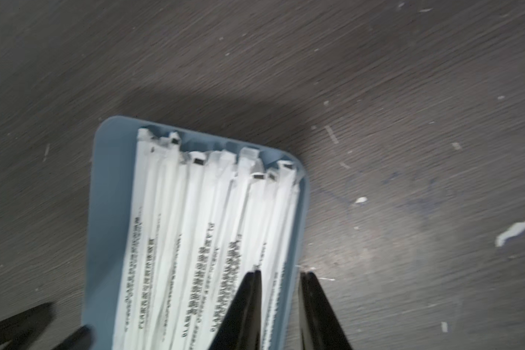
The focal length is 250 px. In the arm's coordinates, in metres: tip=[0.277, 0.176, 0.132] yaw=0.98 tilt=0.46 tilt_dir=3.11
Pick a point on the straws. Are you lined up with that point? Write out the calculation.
Straws: at (203, 225)
Going straight down, the gripper lands at: (326, 192)
Gap right in the image ≈ -0.111 m
Gap up in the image ≈ -0.035 m
Image right, in the arm's axes = (cos(yaw), sin(yaw)) = (cos(0.98), sin(0.98)) = (0.557, 0.830)
Image up, in the arm's axes = (-sin(yaw), cos(yaw)) = (-0.830, 0.557)
Move = gap right · image right + gap up · image up = -0.111 · (0.557, 0.830) + (-0.035) · (-0.830, 0.557) = (-0.033, -0.112) m
New position = tip + move = (0.277, 0.176) + (-0.033, -0.112) = (0.244, 0.064) m
Length of the move = √((-0.033)² + (-0.112)²) = 0.117 m
Lined up (within 0.02 m)? 0.117 ≥ 0.02, so no
